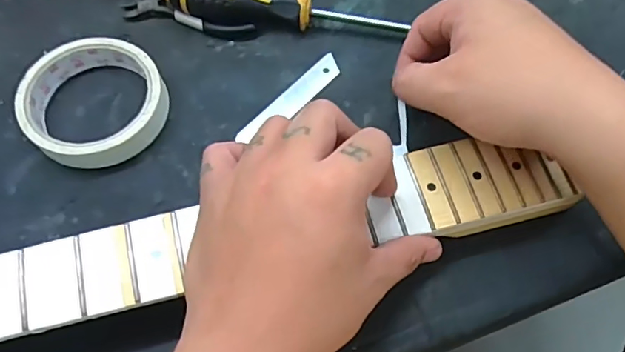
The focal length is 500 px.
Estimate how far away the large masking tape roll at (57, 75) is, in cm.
34.2
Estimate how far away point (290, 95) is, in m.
0.361
